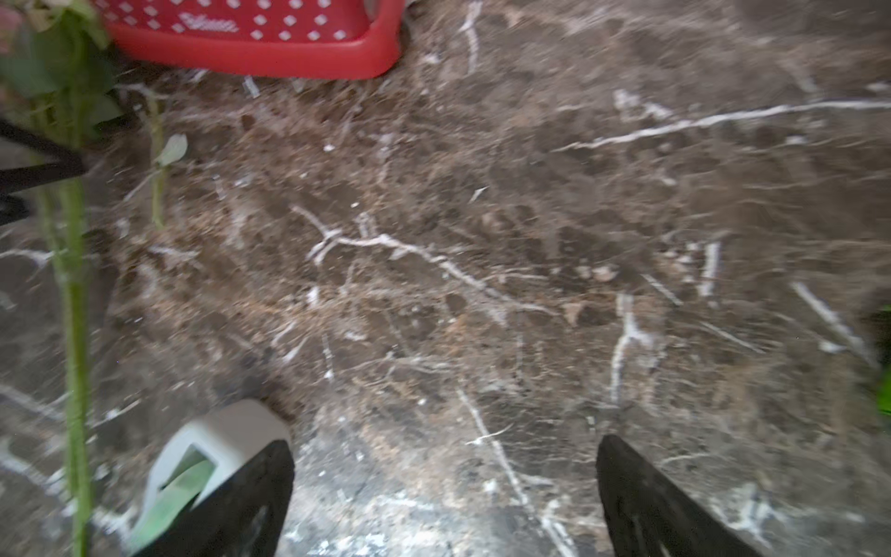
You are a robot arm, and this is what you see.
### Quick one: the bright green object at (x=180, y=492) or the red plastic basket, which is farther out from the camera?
the red plastic basket

